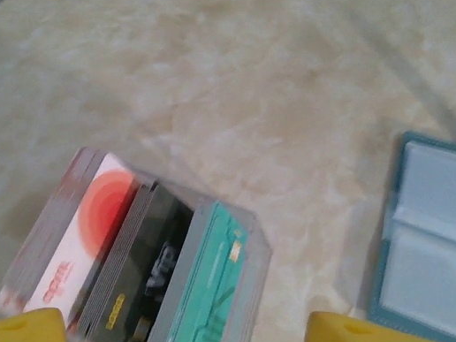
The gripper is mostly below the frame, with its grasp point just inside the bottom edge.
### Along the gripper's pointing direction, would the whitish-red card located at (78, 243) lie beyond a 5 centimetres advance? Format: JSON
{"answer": true}

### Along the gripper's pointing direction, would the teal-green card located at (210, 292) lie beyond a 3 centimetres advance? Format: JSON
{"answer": true}

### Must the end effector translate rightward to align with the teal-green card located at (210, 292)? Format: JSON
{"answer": true}

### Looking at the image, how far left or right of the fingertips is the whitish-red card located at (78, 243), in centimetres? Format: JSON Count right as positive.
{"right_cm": -5.2}

